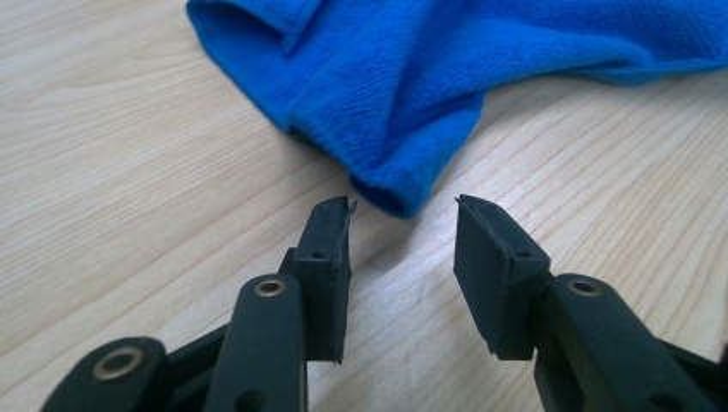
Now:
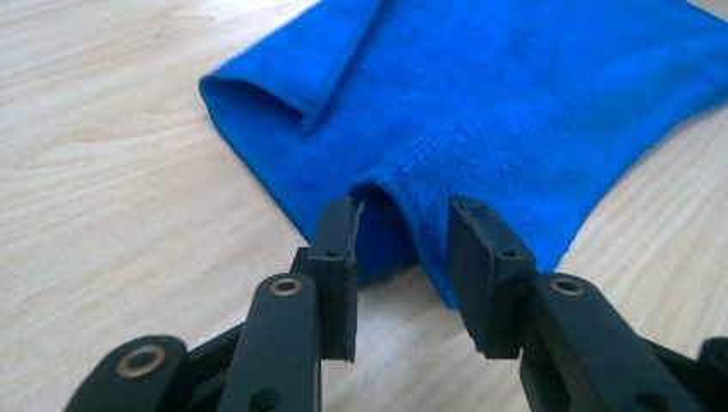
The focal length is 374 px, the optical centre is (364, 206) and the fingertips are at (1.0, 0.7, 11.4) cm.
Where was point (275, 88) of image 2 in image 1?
[256, 10]
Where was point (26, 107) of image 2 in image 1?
[23, 58]
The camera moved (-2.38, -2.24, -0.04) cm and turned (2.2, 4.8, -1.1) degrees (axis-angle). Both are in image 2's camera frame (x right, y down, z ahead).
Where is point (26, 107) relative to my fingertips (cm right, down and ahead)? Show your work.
In image 1: (23, 58)
Lens distortion: small
Corrected for the turn = (23, 58) rotated by (-2.2, -4.8, 1.1) degrees = (-30, 55)
Shift in x = -30 − 26 = -56 px
Pixels from centre = -30 − 364 = -394 px
Depth = (focal length × move right − pixels from centre × move ahead) / shift = (374 × (-2.38) − (-394) × (-0.04)) / (-56) = (-890.12 − 15.76) / (-56) = -905.88 / (-56) = 16.2 cm
Right of the camera ≈ -14.8 cm
Down from the camera ≈ -4.3 cm
From the fingertips = (right, down, depth) − fingertips = (-14.8, -4.3, 16.2) − (1.0, 0.7, 11.4) = (-15.8, -5.0, 4.8) cm
Between the fingers? no
